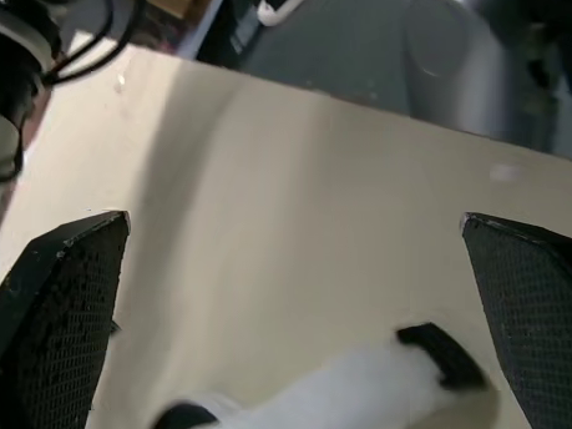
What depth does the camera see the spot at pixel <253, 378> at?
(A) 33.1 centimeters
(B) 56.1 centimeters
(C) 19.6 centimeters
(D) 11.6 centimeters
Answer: (C)
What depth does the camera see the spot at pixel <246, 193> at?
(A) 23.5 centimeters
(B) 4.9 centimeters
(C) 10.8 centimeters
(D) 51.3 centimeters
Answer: (A)
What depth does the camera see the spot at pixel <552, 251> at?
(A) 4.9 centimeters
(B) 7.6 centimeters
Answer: (B)
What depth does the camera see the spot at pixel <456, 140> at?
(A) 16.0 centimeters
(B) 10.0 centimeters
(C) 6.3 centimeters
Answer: (A)
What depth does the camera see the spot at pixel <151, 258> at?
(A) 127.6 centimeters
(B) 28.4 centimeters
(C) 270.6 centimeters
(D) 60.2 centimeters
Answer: (B)
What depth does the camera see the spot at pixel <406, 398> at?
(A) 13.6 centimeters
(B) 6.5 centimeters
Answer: (A)
